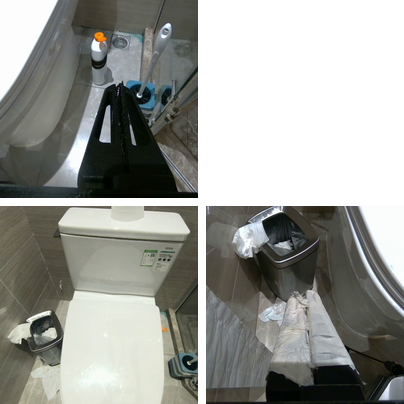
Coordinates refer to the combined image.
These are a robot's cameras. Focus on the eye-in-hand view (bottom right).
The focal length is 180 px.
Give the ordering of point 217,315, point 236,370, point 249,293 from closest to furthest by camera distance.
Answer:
1. point 217,315
2. point 236,370
3. point 249,293

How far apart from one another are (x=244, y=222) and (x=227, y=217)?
0.453ft

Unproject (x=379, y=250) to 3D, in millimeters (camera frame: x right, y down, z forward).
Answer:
(134, -99, 344)

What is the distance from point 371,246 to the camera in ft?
1.182

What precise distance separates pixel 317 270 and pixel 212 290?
0.572 m

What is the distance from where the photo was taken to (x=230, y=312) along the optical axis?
25.3 centimetres

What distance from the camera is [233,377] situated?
0.275 meters

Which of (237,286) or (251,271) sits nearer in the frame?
(237,286)

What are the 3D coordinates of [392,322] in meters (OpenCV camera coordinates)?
(0.174, 0.035, 0.379)

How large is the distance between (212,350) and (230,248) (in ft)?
1.187

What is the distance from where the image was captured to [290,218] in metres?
0.603

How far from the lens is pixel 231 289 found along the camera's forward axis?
1.608 feet

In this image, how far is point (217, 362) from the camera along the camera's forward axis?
22.1 centimetres

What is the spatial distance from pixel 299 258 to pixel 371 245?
0.767 feet

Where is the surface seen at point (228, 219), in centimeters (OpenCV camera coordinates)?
(-20.4, -22.6, 45.9)

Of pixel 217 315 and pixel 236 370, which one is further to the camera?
pixel 236 370

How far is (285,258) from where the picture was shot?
526 mm

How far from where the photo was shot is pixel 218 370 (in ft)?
0.732

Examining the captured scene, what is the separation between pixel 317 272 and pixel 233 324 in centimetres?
64.8

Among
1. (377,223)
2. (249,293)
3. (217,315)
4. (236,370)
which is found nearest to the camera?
(217,315)

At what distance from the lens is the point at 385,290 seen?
0.351 meters

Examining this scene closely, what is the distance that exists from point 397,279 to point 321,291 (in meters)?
0.506

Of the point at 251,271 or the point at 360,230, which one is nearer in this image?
the point at 360,230
